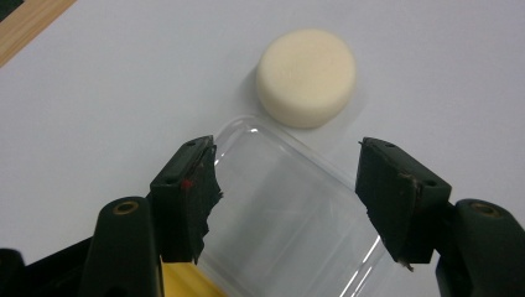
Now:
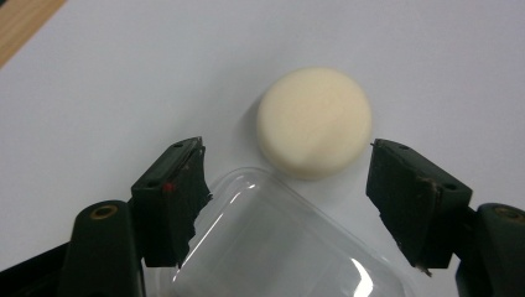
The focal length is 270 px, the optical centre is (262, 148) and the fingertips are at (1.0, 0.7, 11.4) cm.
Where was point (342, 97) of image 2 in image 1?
[331, 52]
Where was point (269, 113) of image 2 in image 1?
[266, 71]
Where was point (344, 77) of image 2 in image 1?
[333, 38]
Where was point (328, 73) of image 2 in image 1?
[319, 35]
